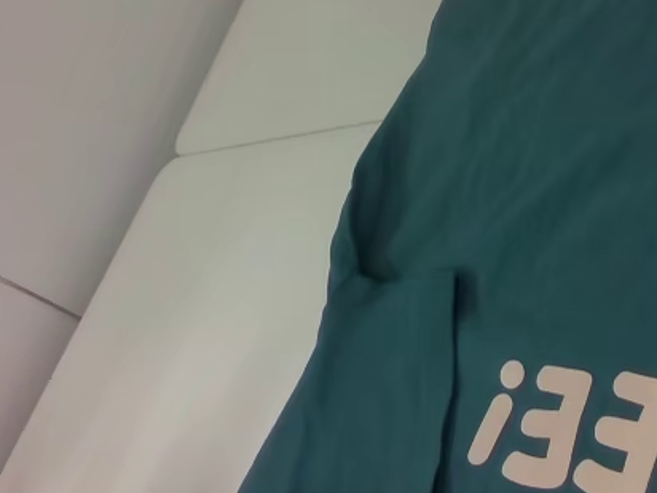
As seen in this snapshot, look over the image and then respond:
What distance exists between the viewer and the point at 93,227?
991 millimetres

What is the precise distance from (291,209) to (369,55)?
0.441ft

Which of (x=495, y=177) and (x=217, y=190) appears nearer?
(x=495, y=177)

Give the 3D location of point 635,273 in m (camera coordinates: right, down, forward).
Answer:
(0.136, 0.012, 0.426)

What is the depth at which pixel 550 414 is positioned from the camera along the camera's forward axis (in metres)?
0.427

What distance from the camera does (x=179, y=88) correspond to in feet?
3.369

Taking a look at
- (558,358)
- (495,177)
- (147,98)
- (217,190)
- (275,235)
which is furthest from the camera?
(147,98)

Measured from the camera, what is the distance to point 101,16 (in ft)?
3.177

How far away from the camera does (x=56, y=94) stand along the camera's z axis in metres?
0.954

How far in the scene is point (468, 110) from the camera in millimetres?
584

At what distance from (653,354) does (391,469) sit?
14.4cm

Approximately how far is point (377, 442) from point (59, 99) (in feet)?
1.953

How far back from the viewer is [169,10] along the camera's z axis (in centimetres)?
100.9

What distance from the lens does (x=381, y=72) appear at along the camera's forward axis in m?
0.698

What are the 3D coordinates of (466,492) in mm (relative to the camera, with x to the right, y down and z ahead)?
(63, 111, 443)

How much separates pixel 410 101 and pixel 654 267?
25.3cm

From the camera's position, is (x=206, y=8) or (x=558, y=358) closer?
(x=558, y=358)

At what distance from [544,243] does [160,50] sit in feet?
2.084

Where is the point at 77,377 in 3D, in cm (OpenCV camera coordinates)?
(-21.3, 11.1, 84.1)

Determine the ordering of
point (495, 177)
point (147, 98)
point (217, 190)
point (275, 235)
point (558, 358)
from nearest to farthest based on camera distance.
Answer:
point (558, 358)
point (495, 177)
point (275, 235)
point (217, 190)
point (147, 98)

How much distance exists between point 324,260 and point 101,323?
0.305 metres

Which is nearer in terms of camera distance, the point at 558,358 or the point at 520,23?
the point at 558,358

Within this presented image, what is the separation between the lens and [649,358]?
0.402 meters
